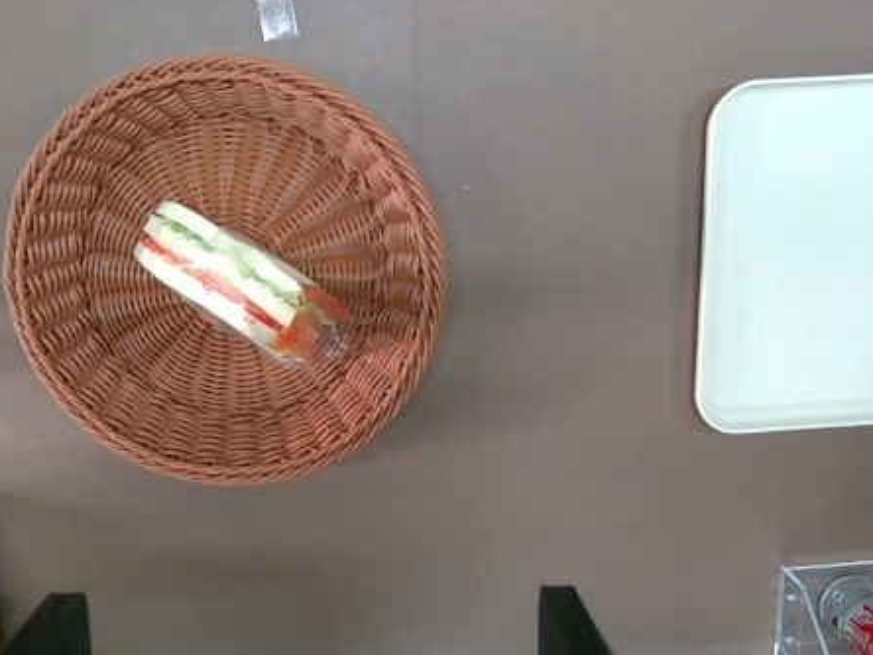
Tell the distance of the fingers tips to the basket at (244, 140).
41.4 centimeters
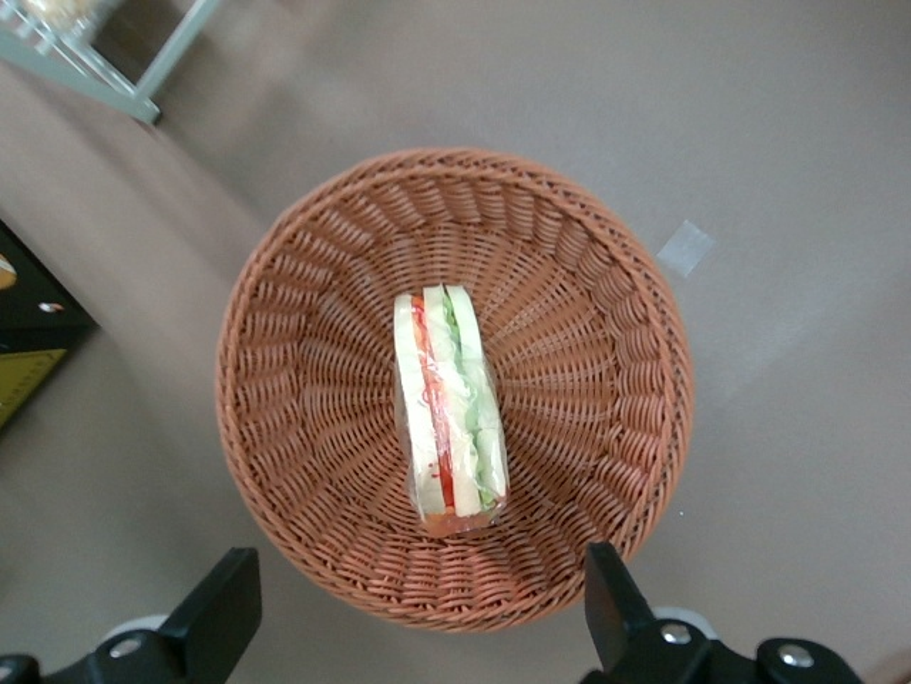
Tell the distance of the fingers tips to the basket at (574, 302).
23.3 centimeters
